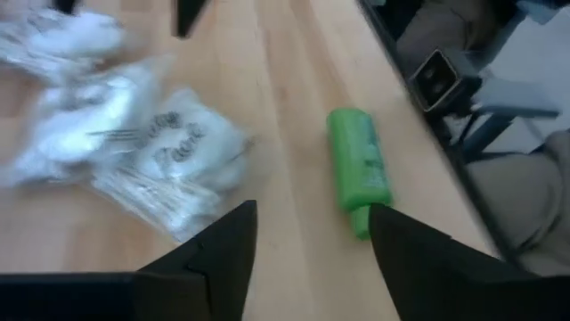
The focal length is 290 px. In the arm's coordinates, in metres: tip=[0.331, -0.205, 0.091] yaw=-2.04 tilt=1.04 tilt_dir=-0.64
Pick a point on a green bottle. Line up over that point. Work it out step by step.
Green bottle: pixel (362, 186)
Going straight down, the gripper lands at: (270, 275)
Gap right in the image ≈ 0.052 m
Gap up in the image ≈ 0.049 m
Image right, in the arm's axes = (cos(yaw), sin(yaw)) = (cos(-2.04), sin(-2.04)) = (-0.452, -0.892)
Image up, in the arm's axes = (-sin(yaw), cos(yaw)) = (0.892, -0.452)
Move = gap right × image right + gap up × image up = 0.052 × (-0.452, -0.892) + 0.049 × (0.892, -0.452) = (0.020, -0.069) m
Goal = tip + move = (0.331, -0.205) + (0.020, -0.069) = (0.351, -0.274) m
Length of the move = √(0.020² + (-0.069)²) = 0.072 m
Already lined up (within 0.02 m)? 0.072 ≥ 0.02, so no
